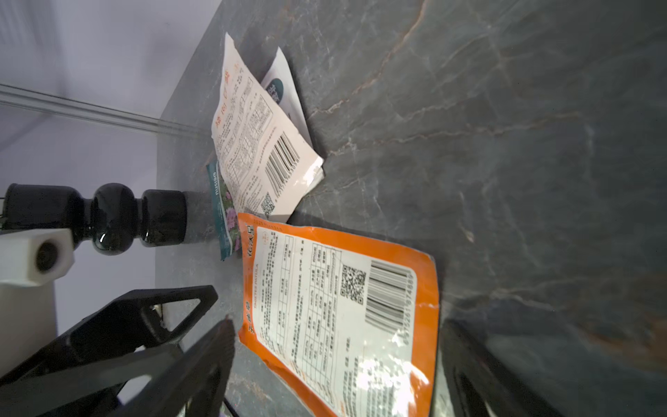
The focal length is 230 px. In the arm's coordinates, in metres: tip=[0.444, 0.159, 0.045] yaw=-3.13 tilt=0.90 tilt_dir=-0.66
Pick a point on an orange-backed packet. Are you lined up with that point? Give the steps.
Orange-backed packet: pixel (339, 327)
Going straight down, the gripper lands at: (379, 313)
Offset right in the picture ≈ -0.027 m
Offset up in the picture ≈ -0.015 m
Picture right, in the arm's axes = (cos(yaw), sin(yaw)) = (cos(-3.13), sin(-3.13)) = (-1.000, -0.012)
Picture up, in the arm's axes = (-sin(yaw), cos(yaw)) = (0.012, -1.000)
Move = offset right · picture right + offset up · picture up = -0.027 · (-1.000, -0.012) + (-0.015) · (0.012, -1.000) = (0.027, 0.015) m
Target = tip + move = (0.444, 0.159) + (0.027, 0.015) = (0.471, 0.174) m
Distance to move = √(0.027² + 0.015²) = 0.031 m
Lined up (within 0.02 m)? 0.031 ≥ 0.02, so no
